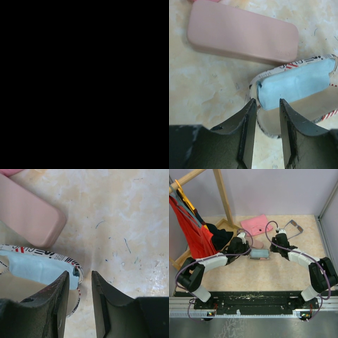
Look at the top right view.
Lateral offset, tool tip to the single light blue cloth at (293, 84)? right by 4.2cm
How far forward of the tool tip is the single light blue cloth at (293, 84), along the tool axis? 6.6cm
